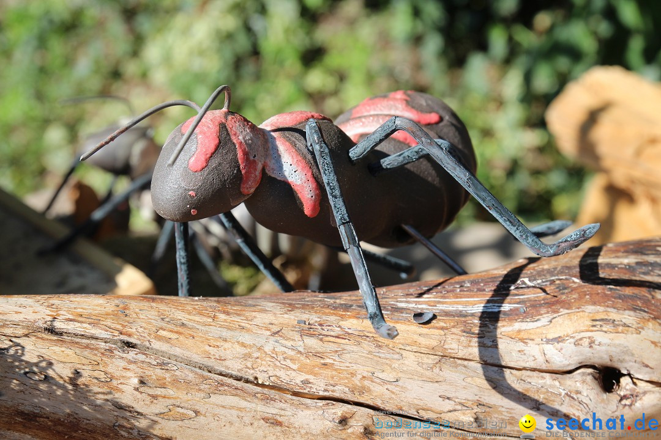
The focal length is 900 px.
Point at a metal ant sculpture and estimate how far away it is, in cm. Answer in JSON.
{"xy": [335, 176], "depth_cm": 79.7}
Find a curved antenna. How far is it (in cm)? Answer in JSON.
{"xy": [138, 121], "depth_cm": 78.7}
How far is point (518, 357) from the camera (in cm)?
76.6
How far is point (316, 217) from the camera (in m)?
0.840
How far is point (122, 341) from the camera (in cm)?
77.7
